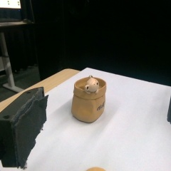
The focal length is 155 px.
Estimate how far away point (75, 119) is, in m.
0.35
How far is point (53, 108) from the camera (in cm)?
38.4
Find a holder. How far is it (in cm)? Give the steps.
Pixel: (89, 100)
Endpoints: (86, 122), (92, 76)
Apparent size = sqrt((92 - 86)**2 + (122 - 76)**2) = 46 px
Physical size ~ 10.2 cm
Distance = focal length * physical size / apparent size = 155 * 10.2 / 46 = 34.4 cm
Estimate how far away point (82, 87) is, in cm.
37.0
